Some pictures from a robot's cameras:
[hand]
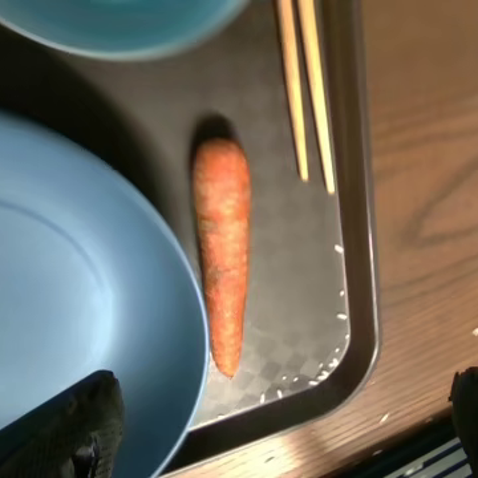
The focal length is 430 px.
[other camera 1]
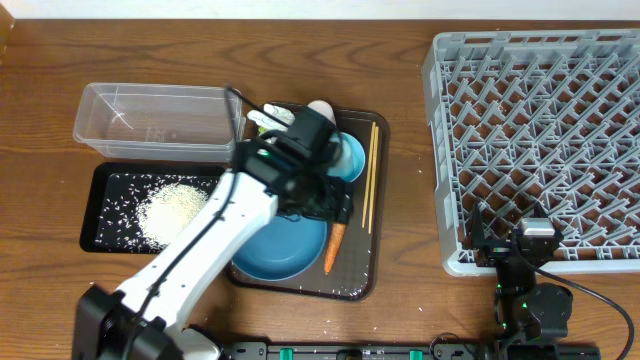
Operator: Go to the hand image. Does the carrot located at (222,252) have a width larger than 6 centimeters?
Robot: No
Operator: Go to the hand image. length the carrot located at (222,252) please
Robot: Around 14.2 centimeters, longest side.
